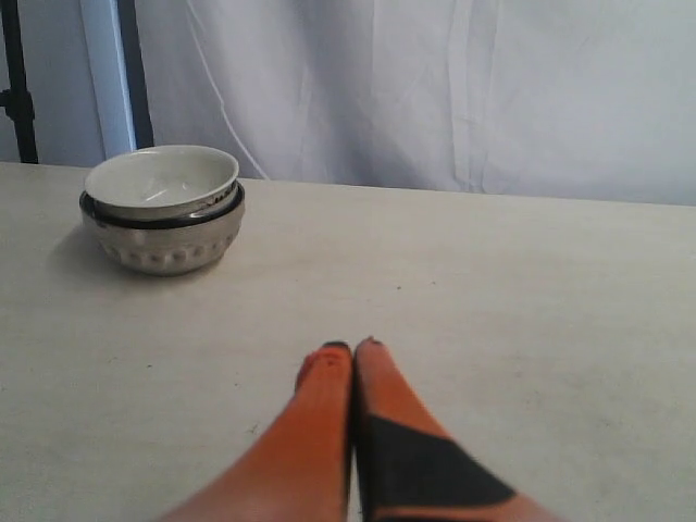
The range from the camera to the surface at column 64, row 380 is 0.359 m.
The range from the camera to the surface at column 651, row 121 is 0.700 m.
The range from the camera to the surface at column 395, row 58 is 0.670 m.
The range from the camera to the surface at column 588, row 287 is 0.514 m.
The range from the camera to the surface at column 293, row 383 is 0.372 m.
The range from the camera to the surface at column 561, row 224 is 0.642 m.
